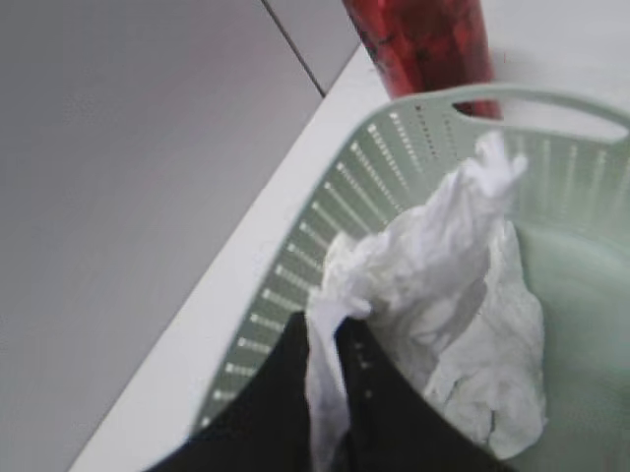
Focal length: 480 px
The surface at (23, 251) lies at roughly 24.7 cm from the camera.
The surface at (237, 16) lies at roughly 29.3 cm from the camera.
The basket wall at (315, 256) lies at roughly 22.3 cm from the camera.
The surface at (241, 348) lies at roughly 20.2 cm from the camera.
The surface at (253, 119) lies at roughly 33.0 cm from the camera.
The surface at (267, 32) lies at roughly 31.4 cm from the camera.
